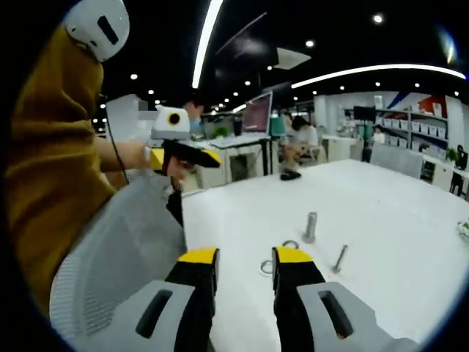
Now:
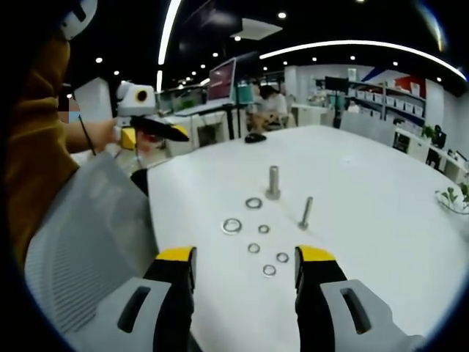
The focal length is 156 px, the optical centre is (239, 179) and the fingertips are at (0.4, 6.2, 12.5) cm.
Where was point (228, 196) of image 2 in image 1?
[263, 236]
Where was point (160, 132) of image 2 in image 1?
[192, 157]
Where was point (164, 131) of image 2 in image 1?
[195, 156]
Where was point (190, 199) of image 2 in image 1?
[226, 235]
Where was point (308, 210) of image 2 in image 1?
[342, 257]
